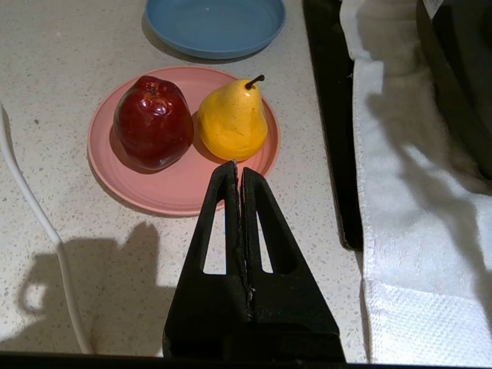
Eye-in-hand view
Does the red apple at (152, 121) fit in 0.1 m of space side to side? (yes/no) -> yes
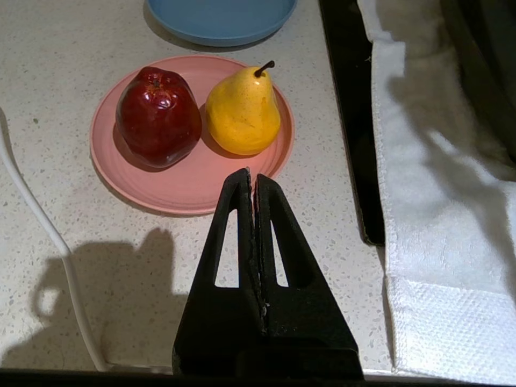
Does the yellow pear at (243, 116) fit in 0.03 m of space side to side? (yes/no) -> no
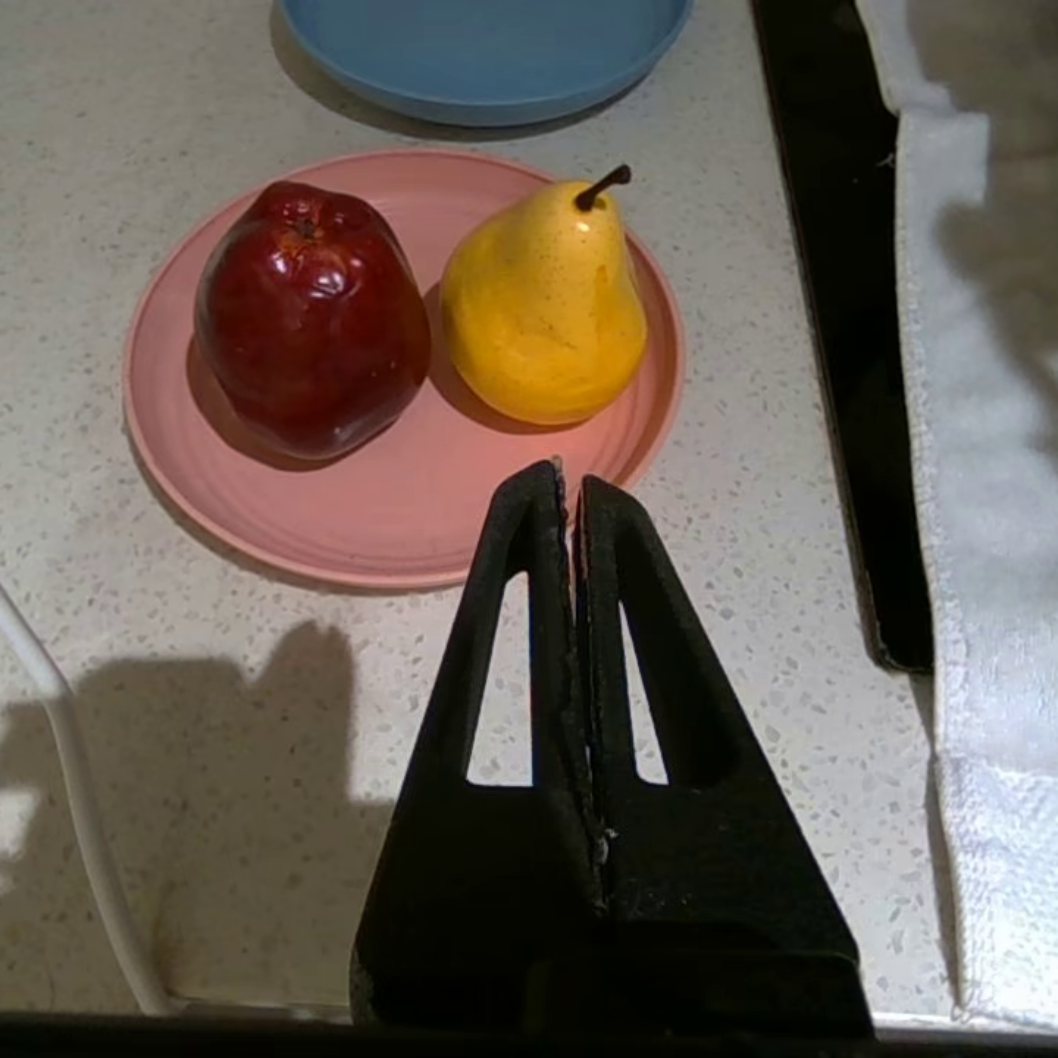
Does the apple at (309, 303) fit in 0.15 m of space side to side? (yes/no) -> yes
